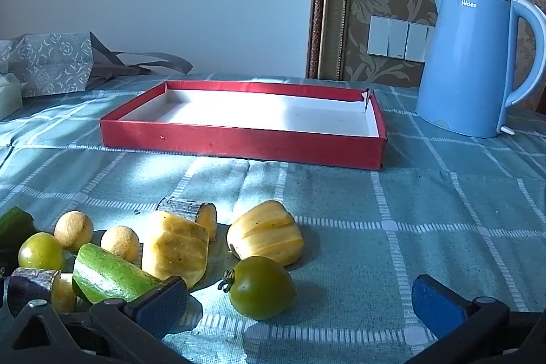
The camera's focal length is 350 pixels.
Which is longer, physically speaking: the green tomato at 261,288 or the blue kettle? Answer: The blue kettle.
which direction does the blue kettle need to be dragged to reach the red tray at 292,137, right or left? Answer: Left.
Relative to the green tomato at 261,288, is the blue kettle on the left or the right in the image? Answer: Right.
To be at the green tomato at 261,288, must the blue kettle go farther from the camera or closer to it? Answer: Closer.
The red tray at 292,137 is where the green tomato at 261,288 needs to go. Does it have to move closer to the camera or farther from the camera? Answer: Farther.
